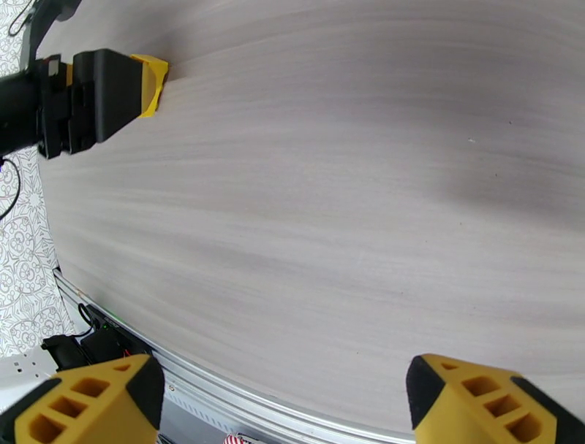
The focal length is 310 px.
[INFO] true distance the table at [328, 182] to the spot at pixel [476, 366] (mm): 129
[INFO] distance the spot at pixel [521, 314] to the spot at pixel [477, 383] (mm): 108
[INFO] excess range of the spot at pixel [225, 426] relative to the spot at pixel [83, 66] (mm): 212
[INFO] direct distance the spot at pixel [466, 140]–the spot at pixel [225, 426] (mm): 416
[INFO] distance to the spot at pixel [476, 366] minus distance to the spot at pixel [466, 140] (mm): -60
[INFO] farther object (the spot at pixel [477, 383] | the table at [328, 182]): table at [328, 182]
